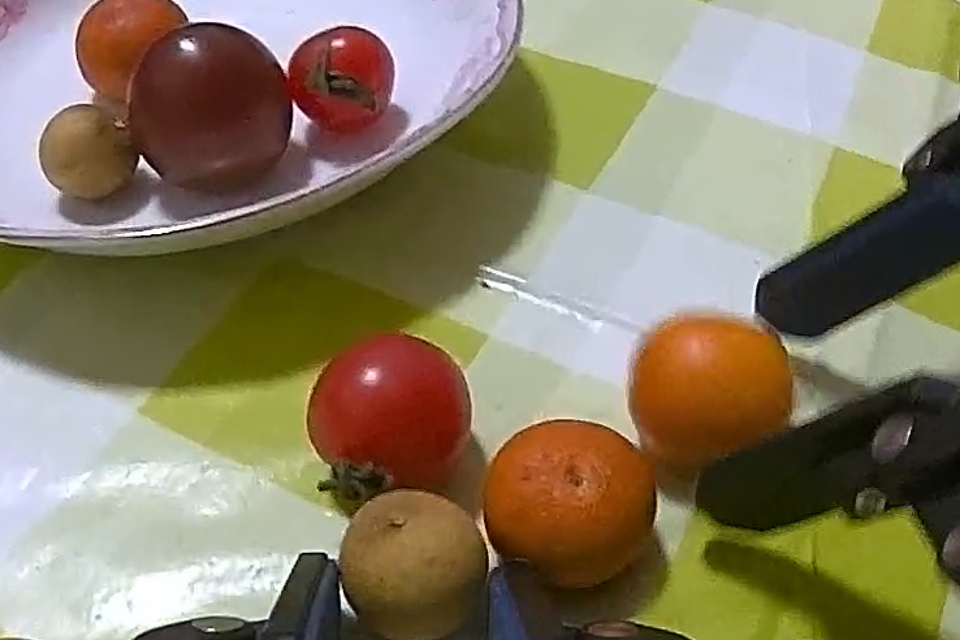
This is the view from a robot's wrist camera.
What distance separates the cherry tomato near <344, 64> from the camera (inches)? Roughly 8.9 inches.
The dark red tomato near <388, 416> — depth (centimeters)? It's about 16.9 centimeters away.
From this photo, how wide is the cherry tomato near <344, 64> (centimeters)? Around 2.5 centimeters across.
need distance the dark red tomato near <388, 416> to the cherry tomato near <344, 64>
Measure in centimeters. Estimated: 10.0 centimeters.
